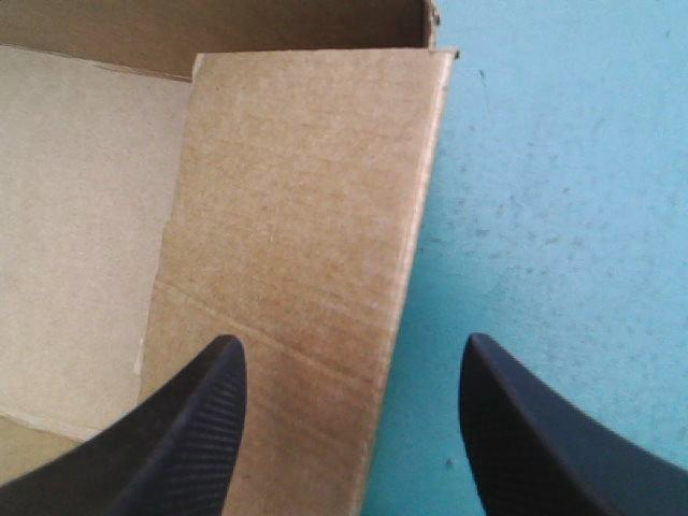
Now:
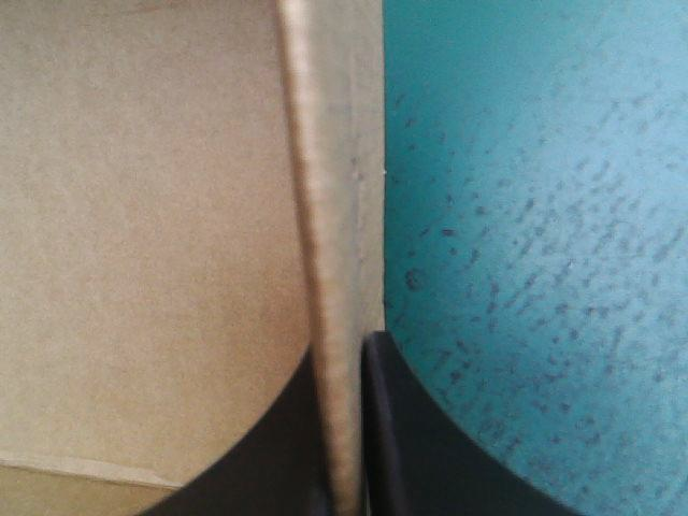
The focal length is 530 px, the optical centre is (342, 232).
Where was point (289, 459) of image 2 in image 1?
on the gripper
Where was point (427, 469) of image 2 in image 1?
on the gripper
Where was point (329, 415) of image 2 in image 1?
on the gripper
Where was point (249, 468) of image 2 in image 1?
on the gripper
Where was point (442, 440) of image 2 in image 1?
on the gripper
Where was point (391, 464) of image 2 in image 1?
on the gripper
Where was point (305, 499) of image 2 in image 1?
on the gripper
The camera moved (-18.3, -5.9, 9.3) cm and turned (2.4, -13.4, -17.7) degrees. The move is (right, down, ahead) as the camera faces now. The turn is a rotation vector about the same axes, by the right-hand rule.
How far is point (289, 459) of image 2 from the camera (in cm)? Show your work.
Match in image 1: it moves with the camera, so can't triangulate
Estimated depth ≈ 7.2 cm
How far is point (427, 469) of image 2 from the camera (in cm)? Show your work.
Match in image 1: it moves with the camera, so can't triangulate
Estimated depth ≈ 7.0 cm
